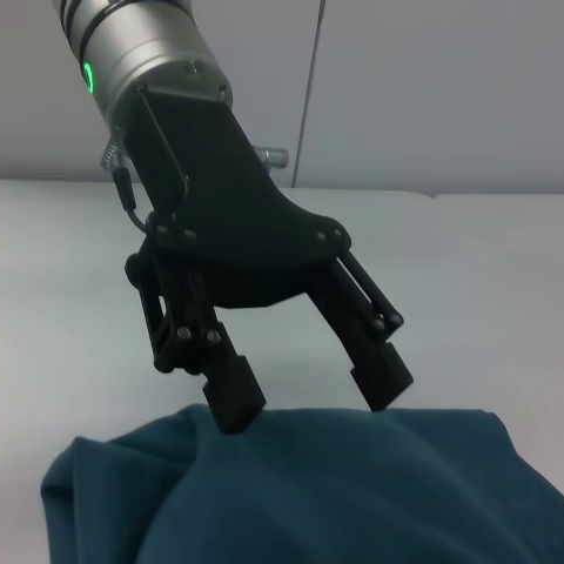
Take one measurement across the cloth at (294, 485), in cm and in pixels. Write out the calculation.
Physical size ≈ 25.5 cm
Edges: (44, 485), (549, 485)
Size in the image = 549 - 44 = 505 px
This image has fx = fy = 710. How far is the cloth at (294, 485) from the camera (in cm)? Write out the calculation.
Distance from the camera = focal length × physical size / size in the image = 710 × 25.5 / 505 = 35.9 cm
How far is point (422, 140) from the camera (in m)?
0.827
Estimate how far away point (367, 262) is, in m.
0.630
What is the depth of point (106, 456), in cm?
33.1
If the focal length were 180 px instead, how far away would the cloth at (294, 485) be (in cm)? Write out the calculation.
Distance from the camera = focal length × physical size / size in the image = 180 × 25.5 / 505 = 9.1 cm
